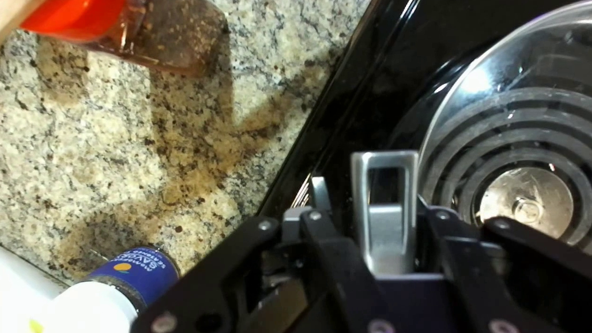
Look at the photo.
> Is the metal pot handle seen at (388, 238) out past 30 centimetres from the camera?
no
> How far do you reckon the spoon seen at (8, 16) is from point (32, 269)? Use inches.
about 10.7 inches
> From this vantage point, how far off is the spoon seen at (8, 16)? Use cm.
about 13.5 centimetres
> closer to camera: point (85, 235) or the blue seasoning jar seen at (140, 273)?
the blue seasoning jar seen at (140, 273)
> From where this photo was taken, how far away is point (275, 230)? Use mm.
about 120 millimetres
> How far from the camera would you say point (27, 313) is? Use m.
about 0.283 metres
